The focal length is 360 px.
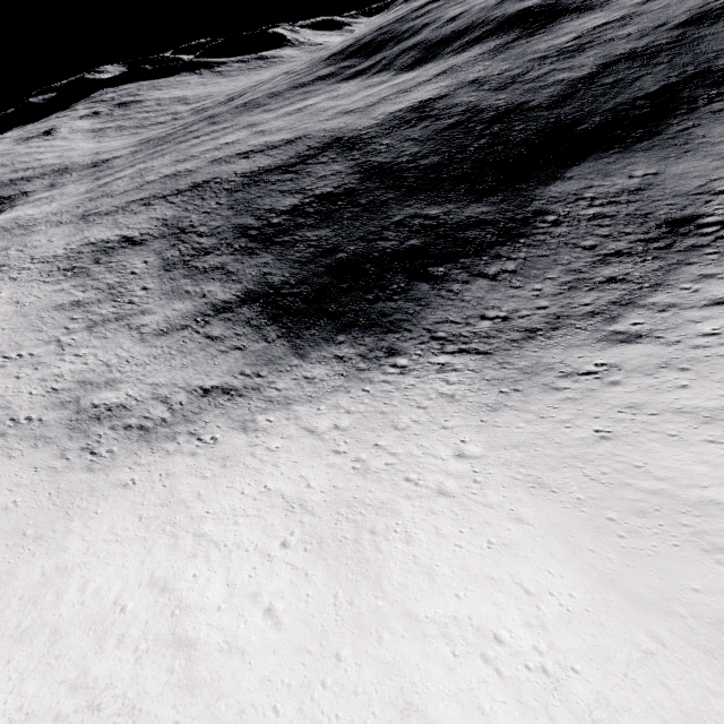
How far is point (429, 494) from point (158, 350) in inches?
1275

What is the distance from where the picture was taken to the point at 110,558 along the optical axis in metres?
20.0

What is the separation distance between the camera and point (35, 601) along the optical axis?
18.0 m

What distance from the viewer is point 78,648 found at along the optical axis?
1519 centimetres

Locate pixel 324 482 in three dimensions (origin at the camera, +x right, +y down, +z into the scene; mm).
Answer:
(-2333, 7415, 22281)

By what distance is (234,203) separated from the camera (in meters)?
62.3

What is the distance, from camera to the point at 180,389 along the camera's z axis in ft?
112

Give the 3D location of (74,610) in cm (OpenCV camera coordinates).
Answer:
(-1362, 1175, 1712)

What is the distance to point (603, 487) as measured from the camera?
664 inches

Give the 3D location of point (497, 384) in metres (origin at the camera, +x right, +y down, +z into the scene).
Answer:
(9.85, 1.61, 26.38)

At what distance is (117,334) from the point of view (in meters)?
40.4

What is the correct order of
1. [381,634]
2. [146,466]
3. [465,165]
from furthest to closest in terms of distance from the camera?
[465,165]
[146,466]
[381,634]

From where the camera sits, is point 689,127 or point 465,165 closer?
point 689,127

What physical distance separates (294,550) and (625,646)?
13.2 meters

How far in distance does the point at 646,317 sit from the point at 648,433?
10701 mm

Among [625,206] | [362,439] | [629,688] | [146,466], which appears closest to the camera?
[629,688]

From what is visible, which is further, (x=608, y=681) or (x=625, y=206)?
(x=625, y=206)

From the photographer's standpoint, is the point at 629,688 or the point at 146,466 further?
the point at 146,466

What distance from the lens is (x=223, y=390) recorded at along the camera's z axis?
33906 mm

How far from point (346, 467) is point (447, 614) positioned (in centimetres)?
1099

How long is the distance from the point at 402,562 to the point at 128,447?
79.8ft

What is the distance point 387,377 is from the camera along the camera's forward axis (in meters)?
31.3

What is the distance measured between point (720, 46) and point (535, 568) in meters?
67.4
